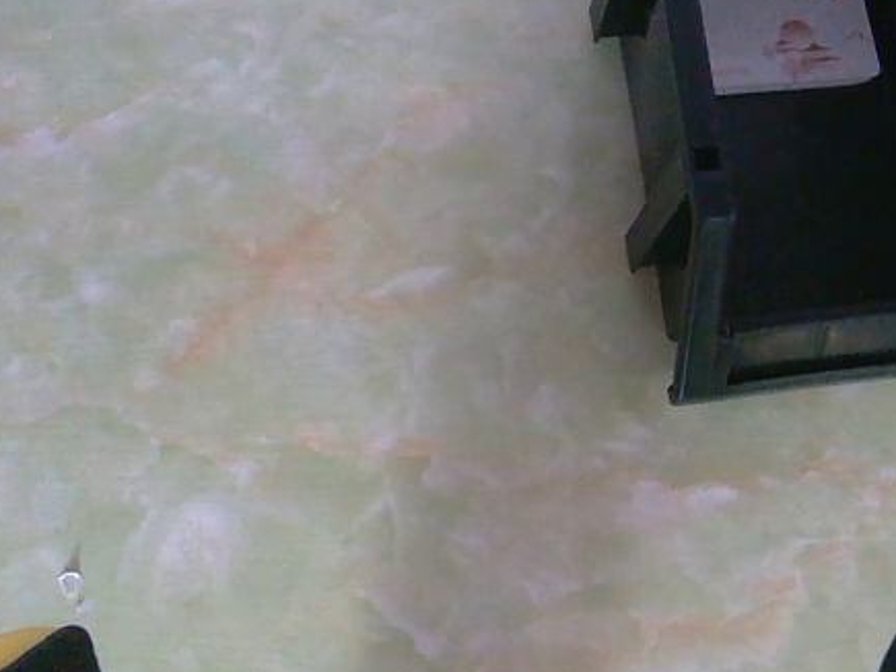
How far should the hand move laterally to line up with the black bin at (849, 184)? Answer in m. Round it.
0.13 right
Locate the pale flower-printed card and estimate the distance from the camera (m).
(787, 23), 0.30 m
